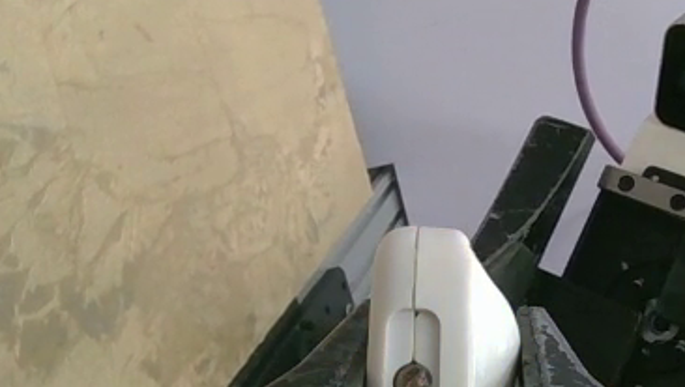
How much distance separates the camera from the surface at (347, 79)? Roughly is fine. approximately 77 centimeters
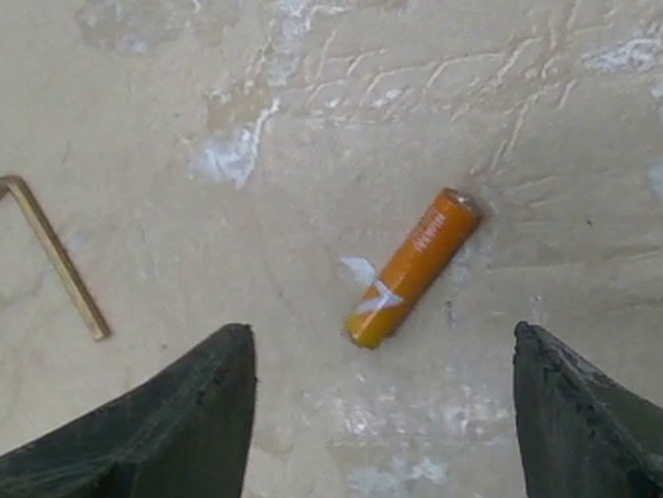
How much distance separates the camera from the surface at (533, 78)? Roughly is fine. approximately 17 centimeters
